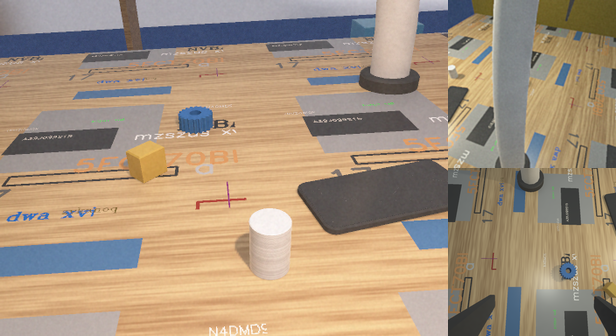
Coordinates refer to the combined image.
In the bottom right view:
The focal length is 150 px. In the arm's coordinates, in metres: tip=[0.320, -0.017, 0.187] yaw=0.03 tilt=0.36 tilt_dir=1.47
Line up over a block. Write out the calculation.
Block: pixel (611, 289)
Where the gripper would land: (540, 294)
Error right in the picture ≈ 0.188 m
Error up in the picture ≈ 0.015 m
Picture right, in the arm's axes = (cos(yaw), sin(yaw)) = (cos(0.03), sin(0.03)) = (1.000, 0.030)
Picture up, in the arm's axes = (-sin(yaw), cos(yaw)) = (-0.030, 1.000)
Move = error right × picture right + error up × picture up = 0.188 × (1.000, 0.030) + 0.015 × (-0.030, 1.000) = (0.188, 0.021) m
New position = tip + move = (0.320, -0.017) + (0.188, 0.021) = (0.508, 0.004) m
Length of the move = √(0.188² + 0.021²) = 0.189 m
Lined up already (within 0.02 m)? 0.189 ≥ 0.02, so no
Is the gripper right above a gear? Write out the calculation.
Gear: pixel (570, 269)
Where the gripper would land: (540, 294)
Error right in the picture ≈ 0.084 m
Error up in the picture ≈ 0.070 m
Picture right, in the arm's axes = (cos(yaw), sin(yaw)) = (cos(0.03), sin(0.03)) = (1.000, 0.030)
Picture up, in the arm's axes = (-sin(yaw), cos(yaw)) = (-0.030, 1.000)
Move = error right × picture right + error up × picture up = 0.084 × (1.000, 0.030) + 0.070 × (-0.030, 1.000) = (0.082, 0.073) m
New position = tip + move = (0.320, -0.017) + (0.082, 0.073) = (0.402, 0.056) m
Length of the move = √(0.082² + 0.073²) = 0.110 m
Lined up (within 0.02 m)? 0.110 ≥ 0.02, so no
